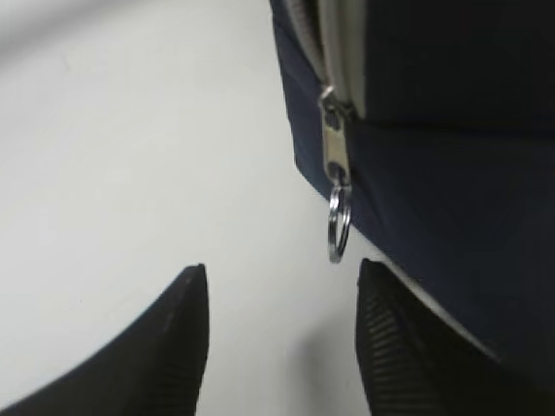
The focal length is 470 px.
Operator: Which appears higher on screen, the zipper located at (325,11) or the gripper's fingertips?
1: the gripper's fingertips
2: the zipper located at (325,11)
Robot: 2
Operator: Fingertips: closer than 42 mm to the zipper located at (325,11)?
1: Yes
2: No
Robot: 2
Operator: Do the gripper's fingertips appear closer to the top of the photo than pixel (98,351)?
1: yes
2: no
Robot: 1
